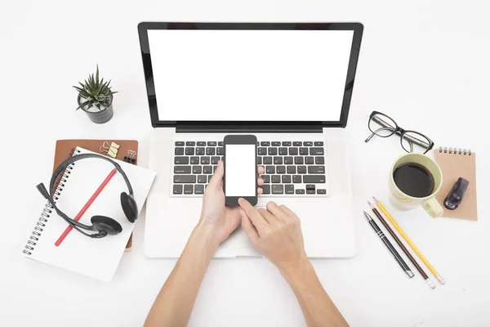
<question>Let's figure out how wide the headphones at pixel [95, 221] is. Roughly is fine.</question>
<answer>16 cm</answer>
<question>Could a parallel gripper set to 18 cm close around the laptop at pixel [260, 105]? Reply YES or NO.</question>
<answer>NO</answer>
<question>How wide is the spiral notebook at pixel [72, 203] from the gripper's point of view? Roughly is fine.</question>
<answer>14 cm</answer>
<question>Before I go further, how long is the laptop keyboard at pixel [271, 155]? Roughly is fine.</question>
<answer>27 cm</answer>
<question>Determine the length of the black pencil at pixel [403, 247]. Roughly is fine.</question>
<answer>19 cm</answer>
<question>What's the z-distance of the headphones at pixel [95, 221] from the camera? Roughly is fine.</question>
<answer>107 cm</answer>
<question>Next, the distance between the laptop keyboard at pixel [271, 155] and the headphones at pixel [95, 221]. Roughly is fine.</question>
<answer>32 cm</answer>
